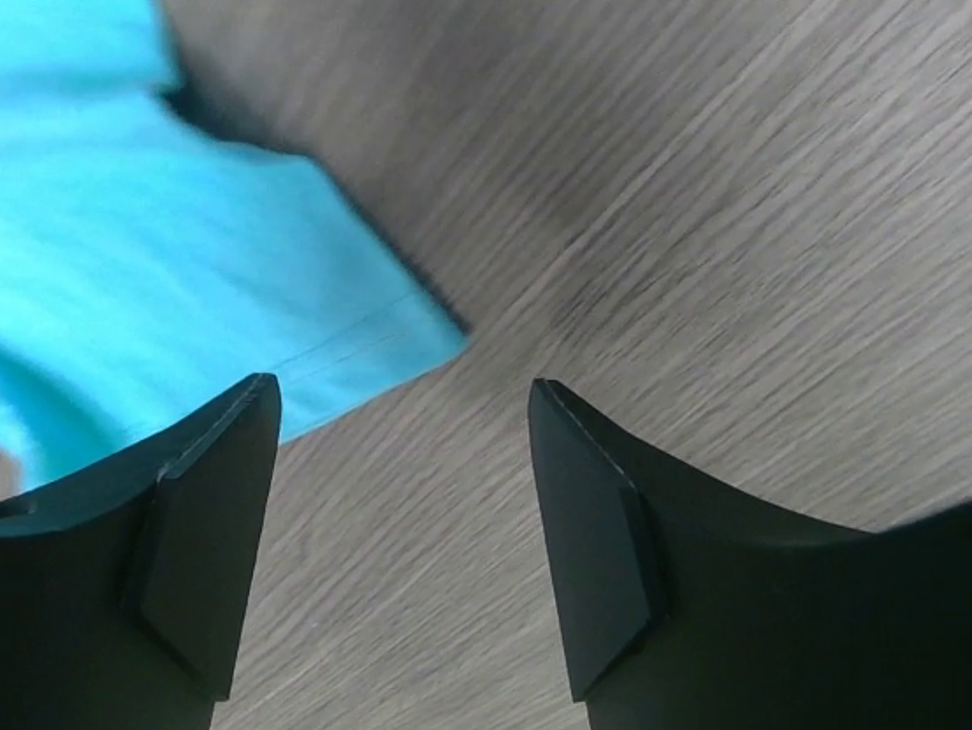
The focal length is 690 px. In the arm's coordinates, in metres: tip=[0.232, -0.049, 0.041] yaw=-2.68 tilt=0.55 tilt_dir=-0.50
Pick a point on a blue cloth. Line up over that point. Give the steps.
Blue cloth: at (71, 264)
Where the gripper would land: (434, 346)
Error right in the image: about -0.104 m
Error up in the image: about 0.011 m
Image right, in the arm's axes = (cos(yaw), sin(yaw)) = (cos(-2.68), sin(-2.68)) = (-0.895, -0.445)
Image up, in the arm's axes = (-sin(yaw), cos(yaw)) = (0.445, -0.895)
Move = error right * image right + error up * image up = -0.104 * (-0.895, -0.445) + 0.011 * (0.445, -0.895) = (0.098, 0.036) m
New position = tip + move = (0.232, -0.049) + (0.098, 0.036) = (0.330, -0.013) m
Distance to move = sqrt(0.098^2 + 0.036^2) = 0.104 m
Lined up to begin with (within 0.02 m)? 0.104 >= 0.02, so no
